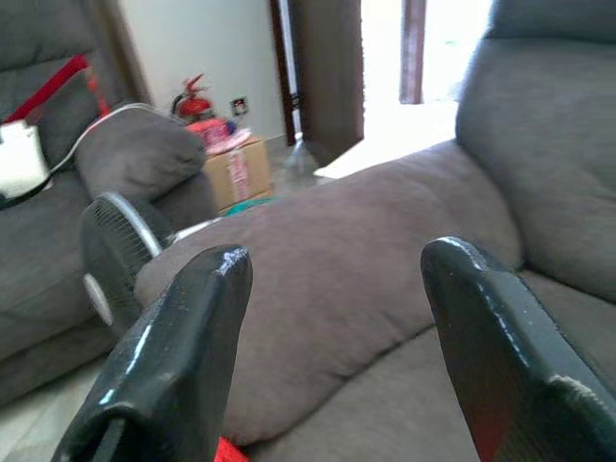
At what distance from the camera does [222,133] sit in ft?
3.97

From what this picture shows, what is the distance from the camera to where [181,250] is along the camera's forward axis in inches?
19.68

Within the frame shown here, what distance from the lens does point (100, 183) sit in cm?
87.1

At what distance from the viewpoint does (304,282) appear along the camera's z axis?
45.8 cm

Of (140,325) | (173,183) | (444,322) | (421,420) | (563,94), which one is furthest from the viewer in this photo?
(173,183)

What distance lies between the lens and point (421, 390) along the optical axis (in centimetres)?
43.1

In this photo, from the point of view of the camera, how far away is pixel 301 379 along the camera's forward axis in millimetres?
423

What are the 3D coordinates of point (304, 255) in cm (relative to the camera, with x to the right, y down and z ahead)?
(-0.3, 3.7, 47.8)

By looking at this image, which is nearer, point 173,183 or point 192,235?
point 192,235

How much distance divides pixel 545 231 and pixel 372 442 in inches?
15.49

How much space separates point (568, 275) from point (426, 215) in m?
0.22

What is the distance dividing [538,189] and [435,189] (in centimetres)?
14.3

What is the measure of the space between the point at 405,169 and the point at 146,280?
0.43 meters

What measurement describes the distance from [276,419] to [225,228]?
24.3 cm

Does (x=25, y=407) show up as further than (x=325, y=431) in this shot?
Yes

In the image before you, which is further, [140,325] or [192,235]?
[192,235]

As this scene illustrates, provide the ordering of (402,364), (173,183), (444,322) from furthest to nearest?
1. (173,183)
2. (402,364)
3. (444,322)

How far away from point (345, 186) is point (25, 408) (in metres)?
0.98

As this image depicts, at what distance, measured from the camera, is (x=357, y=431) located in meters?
0.40

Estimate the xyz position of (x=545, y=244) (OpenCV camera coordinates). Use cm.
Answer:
(35.1, 2.9, 57.1)

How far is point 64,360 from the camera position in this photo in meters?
0.93

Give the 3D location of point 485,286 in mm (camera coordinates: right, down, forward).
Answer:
(33, 11, 73)

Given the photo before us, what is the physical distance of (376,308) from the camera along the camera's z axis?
47.5cm
